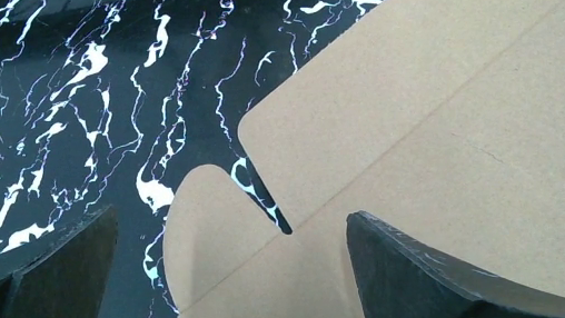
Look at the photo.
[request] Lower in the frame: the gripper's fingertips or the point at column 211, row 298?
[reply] The point at column 211, row 298.
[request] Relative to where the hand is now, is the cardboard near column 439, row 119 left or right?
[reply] right
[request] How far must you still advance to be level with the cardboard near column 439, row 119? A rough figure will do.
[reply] Roughly 0.06 m.
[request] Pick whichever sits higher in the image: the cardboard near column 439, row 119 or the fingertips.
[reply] The cardboard near column 439, row 119.
